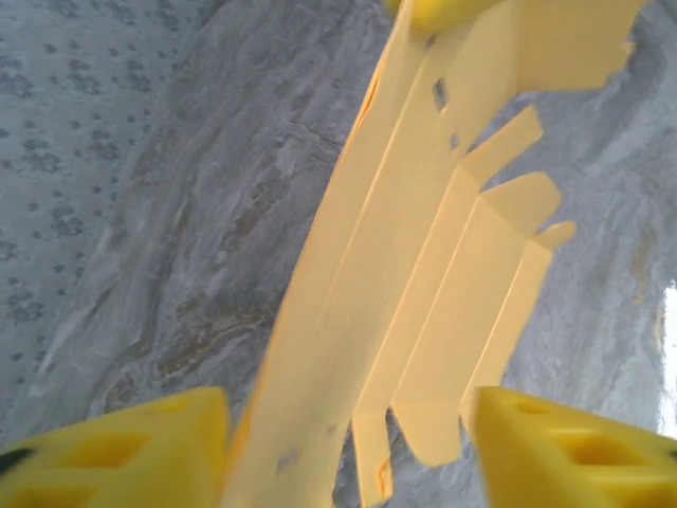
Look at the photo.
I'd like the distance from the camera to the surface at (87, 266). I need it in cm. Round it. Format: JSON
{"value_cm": 55}
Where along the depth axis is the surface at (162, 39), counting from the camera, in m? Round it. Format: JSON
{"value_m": 0.62}
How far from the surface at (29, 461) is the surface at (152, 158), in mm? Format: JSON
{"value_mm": 589}
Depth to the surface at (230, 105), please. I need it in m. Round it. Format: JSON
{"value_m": 0.58}
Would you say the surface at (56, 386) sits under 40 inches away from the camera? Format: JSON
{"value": true}
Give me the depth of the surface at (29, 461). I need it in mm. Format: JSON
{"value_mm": 61}
